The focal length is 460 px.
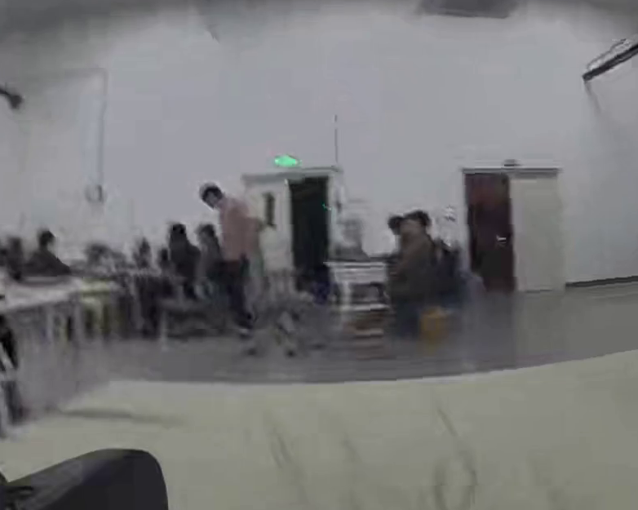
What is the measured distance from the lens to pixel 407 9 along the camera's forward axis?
7.050 meters

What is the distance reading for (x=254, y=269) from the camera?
13.410 ft

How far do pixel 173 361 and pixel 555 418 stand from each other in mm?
3585

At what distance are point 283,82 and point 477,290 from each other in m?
4.498

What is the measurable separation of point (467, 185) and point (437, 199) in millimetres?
538

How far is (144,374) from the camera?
360.2 cm

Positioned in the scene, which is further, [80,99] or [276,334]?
[80,99]

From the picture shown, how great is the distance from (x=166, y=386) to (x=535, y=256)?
685.4cm

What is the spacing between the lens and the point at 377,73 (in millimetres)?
7128

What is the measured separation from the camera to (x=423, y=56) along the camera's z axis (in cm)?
705.3

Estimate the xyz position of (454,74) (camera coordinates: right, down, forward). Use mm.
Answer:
(2141, -2980, 7011)

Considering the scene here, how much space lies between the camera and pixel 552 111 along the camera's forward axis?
686.4cm

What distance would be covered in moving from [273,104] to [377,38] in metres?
2.027

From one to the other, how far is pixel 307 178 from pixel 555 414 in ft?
21.554

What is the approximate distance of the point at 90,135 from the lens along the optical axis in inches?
296.55

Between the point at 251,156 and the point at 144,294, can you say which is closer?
the point at 144,294

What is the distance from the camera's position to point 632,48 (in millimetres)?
5205

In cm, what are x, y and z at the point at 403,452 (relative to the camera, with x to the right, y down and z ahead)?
(15.2, 39.3, 85.9)

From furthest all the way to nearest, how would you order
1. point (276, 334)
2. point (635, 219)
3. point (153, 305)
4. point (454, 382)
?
point (635, 219) > point (153, 305) > point (276, 334) > point (454, 382)

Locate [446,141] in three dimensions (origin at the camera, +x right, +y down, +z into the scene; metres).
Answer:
(2.005, -1.819, 7.055)

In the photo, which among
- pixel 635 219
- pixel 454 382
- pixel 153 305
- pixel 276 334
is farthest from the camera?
pixel 635 219

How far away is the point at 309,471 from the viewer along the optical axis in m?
0.818

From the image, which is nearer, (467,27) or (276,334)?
(276,334)
